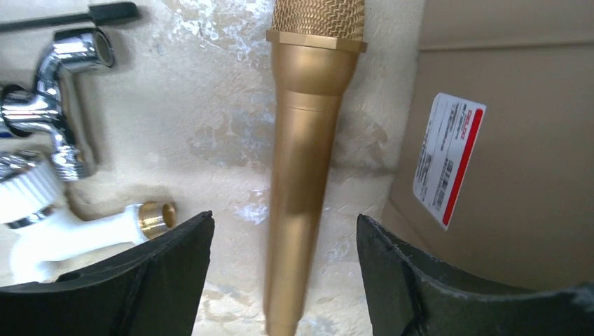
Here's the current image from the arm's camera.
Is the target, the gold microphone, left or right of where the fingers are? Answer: From what I can see, right.
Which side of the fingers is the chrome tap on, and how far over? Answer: Around 12.7 cm left.
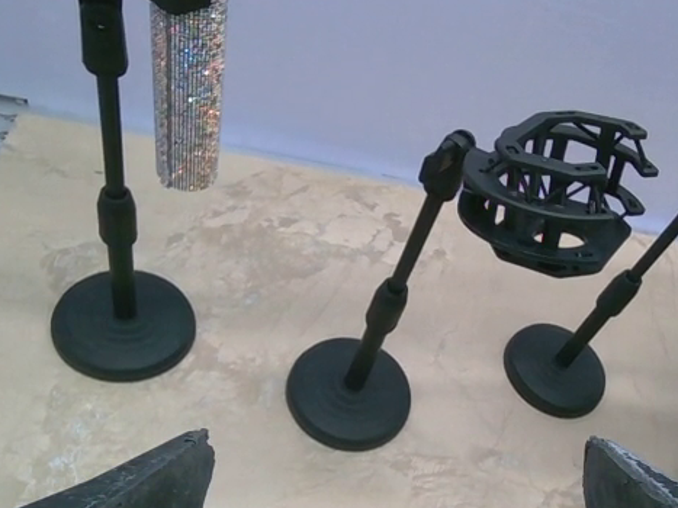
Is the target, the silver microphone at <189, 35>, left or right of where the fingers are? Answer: From what I can see, left.
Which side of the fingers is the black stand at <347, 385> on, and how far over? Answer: Around 6.4 cm left.
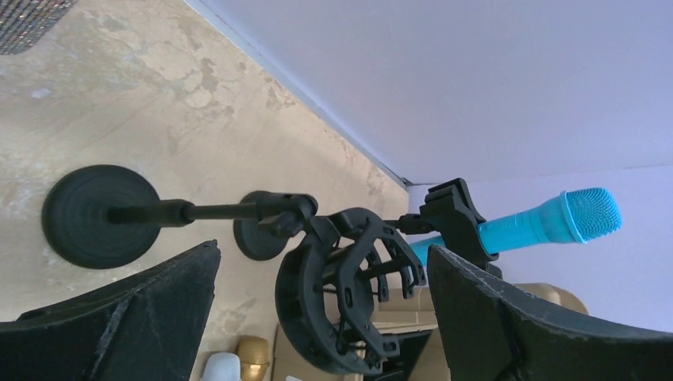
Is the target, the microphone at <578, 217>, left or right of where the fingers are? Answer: From what I can see, right.
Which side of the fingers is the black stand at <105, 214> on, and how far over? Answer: Around 23.4 cm left.
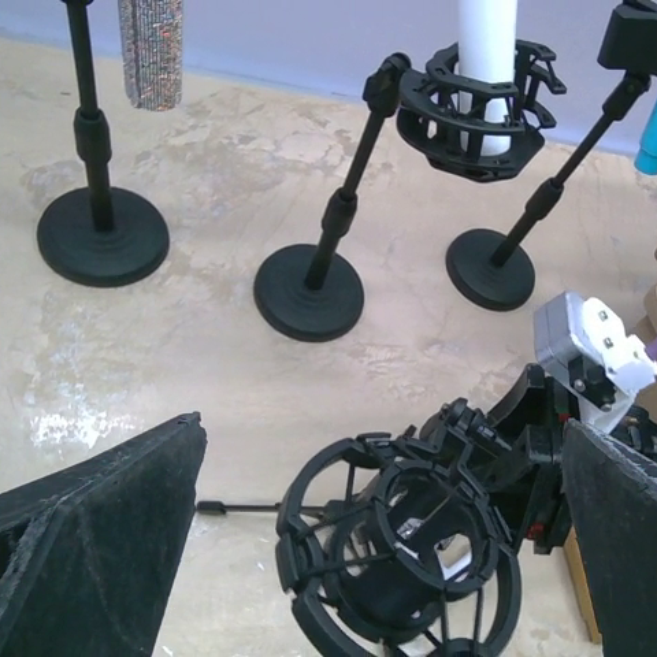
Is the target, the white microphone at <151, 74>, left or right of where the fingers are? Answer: From what I can see, left.
